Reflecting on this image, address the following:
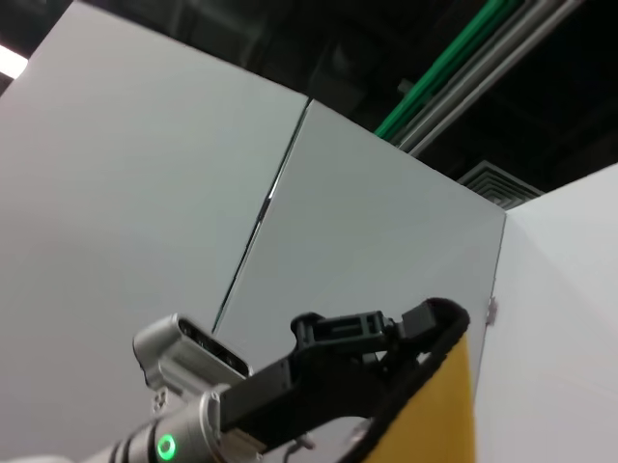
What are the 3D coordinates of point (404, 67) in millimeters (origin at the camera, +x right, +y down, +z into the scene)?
(419, -788, 2779)

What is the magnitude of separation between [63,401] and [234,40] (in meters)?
2.608

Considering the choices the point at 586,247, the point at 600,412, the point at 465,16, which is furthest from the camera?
the point at 465,16

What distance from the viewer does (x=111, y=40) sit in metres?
0.872

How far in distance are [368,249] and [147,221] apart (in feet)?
1.076

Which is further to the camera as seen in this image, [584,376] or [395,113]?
[395,113]

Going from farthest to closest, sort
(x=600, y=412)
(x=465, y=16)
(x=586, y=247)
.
1. (x=465, y=16)
2. (x=586, y=247)
3. (x=600, y=412)

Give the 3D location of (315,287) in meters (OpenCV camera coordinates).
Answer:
(0.000, 0.079, 0.841)

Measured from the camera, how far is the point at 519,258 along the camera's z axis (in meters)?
0.955

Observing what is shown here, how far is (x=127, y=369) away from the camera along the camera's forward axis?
2.315 ft

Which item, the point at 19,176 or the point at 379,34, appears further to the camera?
the point at 379,34

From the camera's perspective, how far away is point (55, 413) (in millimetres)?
657

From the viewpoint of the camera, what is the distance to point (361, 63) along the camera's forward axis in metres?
2.838

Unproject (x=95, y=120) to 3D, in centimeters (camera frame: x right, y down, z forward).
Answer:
(-30.6, -15.8, 81.9)

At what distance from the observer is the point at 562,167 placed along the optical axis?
2.952 metres

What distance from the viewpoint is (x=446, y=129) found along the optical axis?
264.8 cm

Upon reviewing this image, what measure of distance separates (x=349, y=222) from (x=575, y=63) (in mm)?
1953

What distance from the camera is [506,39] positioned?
2136mm

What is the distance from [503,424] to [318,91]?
2483mm

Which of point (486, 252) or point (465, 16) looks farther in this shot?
point (465, 16)

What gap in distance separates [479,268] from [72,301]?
0.619 meters

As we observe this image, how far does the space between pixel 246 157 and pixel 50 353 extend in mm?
376

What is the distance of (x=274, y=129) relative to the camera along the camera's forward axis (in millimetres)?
903
